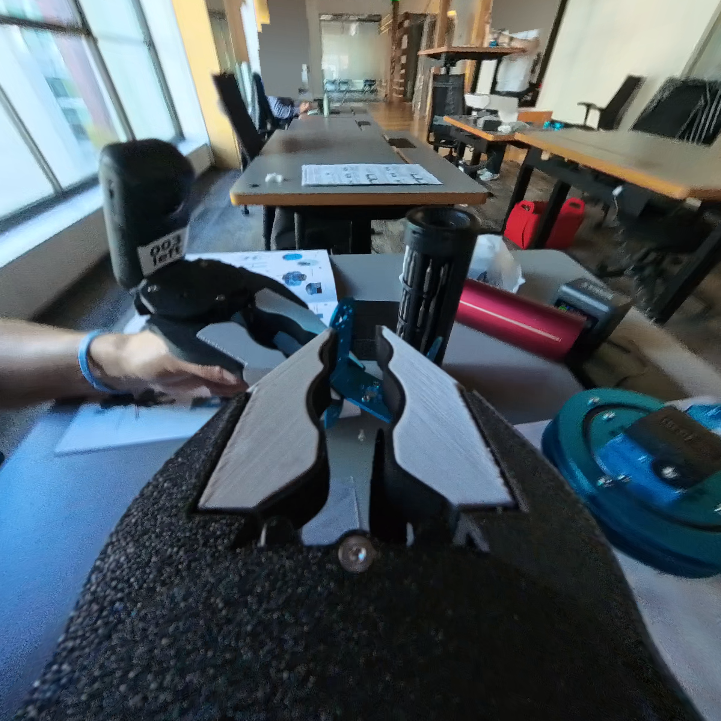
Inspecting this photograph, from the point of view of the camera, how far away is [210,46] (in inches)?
127.54

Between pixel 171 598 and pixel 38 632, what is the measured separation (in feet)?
0.861

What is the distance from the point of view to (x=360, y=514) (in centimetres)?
24.5

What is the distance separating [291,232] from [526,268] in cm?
114.2

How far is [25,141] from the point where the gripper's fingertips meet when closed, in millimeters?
2942

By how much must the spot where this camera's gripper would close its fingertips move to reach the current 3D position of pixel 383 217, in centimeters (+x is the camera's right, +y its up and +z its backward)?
(7.4, 43.6, -80.3)

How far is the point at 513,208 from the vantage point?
2437mm

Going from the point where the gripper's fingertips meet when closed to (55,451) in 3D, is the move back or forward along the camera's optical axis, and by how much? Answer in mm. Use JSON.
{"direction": "forward", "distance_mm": 127}

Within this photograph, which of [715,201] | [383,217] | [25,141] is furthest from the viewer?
[25,141]

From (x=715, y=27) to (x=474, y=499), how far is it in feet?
19.056

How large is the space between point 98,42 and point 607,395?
4.178m

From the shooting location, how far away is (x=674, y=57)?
3.399 meters

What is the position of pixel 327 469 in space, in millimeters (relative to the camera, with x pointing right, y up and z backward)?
(-8, -27, -75)

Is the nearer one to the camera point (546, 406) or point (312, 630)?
point (312, 630)

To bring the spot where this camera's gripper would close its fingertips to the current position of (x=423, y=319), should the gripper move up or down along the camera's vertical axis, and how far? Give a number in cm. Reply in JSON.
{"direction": "up", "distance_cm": 2.1}

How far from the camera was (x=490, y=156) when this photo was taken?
2.336 meters

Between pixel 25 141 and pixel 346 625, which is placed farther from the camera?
pixel 25 141

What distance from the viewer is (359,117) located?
2.867m

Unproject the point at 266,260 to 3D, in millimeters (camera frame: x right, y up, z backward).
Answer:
(-171, 183, -552)

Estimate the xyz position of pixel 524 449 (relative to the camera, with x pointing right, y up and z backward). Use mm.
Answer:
(40, -22, -75)

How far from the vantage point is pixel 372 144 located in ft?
4.731

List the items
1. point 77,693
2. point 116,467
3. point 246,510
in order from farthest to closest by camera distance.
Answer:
point 116,467 → point 246,510 → point 77,693

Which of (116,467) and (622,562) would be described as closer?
(622,562)

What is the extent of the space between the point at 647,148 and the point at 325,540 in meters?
2.145

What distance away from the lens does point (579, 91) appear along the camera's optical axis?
182.02 inches

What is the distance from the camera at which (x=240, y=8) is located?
4.213m

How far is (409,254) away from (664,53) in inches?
231.62
